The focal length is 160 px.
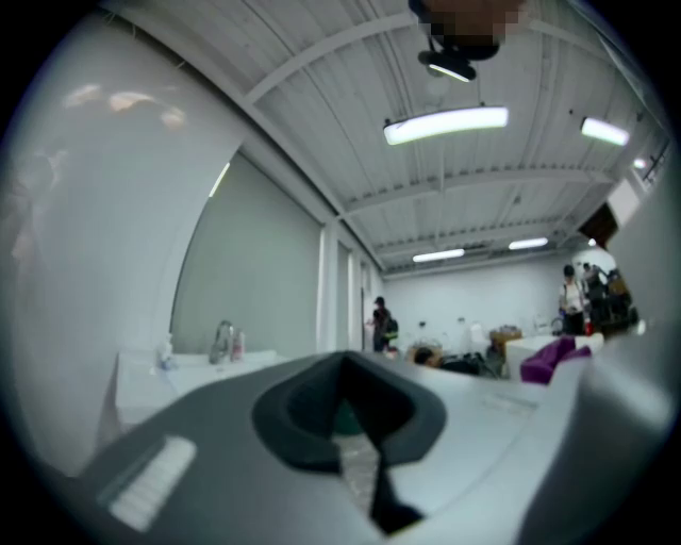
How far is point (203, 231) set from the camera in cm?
90.1

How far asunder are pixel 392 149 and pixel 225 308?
224.8 centimetres

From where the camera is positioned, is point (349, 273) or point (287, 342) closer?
point (287, 342)

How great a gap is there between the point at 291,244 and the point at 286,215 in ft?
1.119

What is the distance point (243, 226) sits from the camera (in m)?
1.210

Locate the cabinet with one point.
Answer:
(159, 383)

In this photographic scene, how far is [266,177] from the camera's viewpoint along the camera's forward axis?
1477mm

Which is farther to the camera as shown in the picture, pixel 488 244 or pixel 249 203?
pixel 488 244

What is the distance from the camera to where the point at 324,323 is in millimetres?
1953

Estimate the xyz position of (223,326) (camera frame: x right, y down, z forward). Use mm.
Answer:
(-691, 312, 784)

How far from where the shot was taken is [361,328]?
2898mm

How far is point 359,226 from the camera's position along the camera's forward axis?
9.312 ft

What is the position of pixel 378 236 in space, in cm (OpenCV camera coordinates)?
(76.6, -77.9, 336.6)

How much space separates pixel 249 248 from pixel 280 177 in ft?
3.046

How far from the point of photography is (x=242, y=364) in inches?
32.49

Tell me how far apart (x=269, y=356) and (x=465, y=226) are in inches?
153.21

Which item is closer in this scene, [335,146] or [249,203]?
[249,203]

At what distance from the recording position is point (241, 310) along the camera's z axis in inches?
43.58
